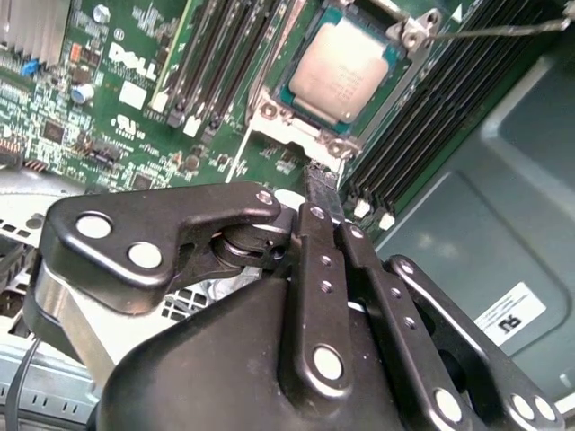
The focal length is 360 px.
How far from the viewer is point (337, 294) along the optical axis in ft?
0.272

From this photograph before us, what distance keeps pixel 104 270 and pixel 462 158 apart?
210 millimetres

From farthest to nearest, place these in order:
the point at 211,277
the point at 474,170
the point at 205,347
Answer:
1. the point at 474,170
2. the point at 211,277
3. the point at 205,347

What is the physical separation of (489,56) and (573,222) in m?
0.101

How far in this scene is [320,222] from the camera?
119 mm

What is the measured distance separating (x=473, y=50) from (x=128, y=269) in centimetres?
20.4

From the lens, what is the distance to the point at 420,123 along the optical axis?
20.9 centimetres

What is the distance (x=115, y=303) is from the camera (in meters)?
0.067

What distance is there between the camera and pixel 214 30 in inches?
7.10

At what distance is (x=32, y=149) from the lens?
0.220 metres

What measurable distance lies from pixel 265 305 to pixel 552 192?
0.148 metres

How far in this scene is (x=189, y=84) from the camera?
194mm

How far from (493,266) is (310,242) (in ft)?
0.369

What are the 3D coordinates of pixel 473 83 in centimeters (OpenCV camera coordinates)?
(10.5, -7.3, 19.8)

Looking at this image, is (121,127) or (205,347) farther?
(121,127)

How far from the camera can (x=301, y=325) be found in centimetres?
6.8

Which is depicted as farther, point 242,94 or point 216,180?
point 216,180

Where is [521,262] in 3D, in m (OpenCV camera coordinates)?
(0.102, 0.021, 0.153)

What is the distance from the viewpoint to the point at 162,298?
71mm

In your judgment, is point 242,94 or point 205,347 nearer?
point 205,347

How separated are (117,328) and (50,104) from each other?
0.635 ft

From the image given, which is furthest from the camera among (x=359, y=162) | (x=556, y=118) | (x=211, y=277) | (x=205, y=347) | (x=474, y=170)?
(x=359, y=162)

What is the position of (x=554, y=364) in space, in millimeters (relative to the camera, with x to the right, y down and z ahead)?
(96, 54, 126)
